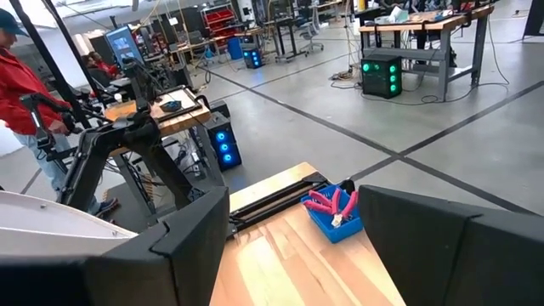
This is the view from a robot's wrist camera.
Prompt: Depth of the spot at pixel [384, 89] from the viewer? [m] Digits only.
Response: 3.497

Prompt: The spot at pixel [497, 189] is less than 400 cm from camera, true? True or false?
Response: True.

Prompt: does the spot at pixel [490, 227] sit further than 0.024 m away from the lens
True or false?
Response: True.

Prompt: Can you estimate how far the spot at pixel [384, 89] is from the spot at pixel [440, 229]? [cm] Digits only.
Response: 379.7

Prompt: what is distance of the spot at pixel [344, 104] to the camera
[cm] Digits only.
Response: 364.4

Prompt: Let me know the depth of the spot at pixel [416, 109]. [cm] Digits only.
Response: 307.7

